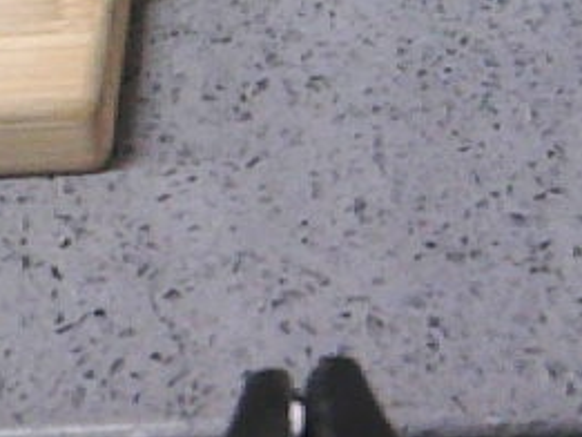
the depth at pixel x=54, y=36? 20 cm
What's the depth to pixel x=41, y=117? 19 cm
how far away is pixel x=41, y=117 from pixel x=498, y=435 9 cm
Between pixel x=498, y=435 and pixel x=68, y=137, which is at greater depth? pixel x=68, y=137
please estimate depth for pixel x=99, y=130 19 cm
